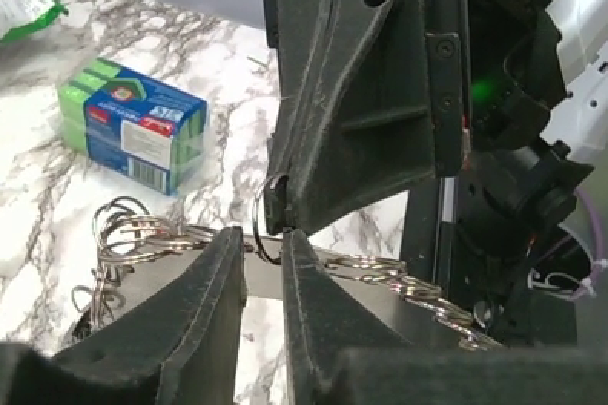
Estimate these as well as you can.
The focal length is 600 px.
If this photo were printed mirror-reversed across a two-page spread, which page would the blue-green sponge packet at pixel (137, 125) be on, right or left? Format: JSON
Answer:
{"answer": "right"}
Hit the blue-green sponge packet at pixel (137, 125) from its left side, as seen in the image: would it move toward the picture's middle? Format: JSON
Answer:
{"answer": "yes"}
